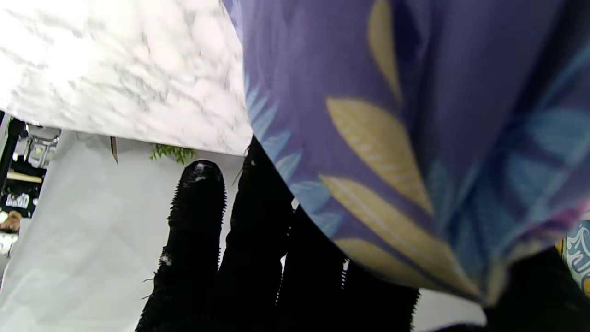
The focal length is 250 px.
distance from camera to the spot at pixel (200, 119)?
0.423 m.
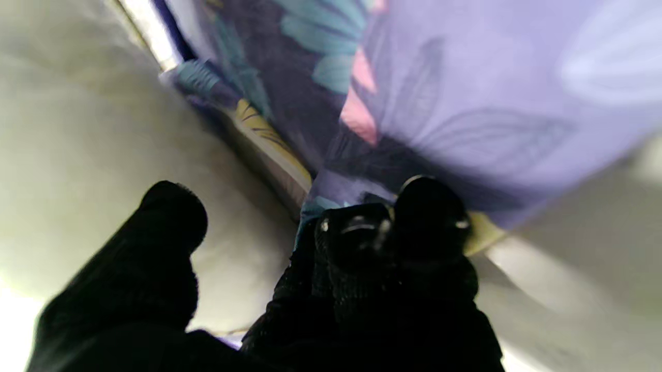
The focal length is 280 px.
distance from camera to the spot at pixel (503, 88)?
0.063 m.
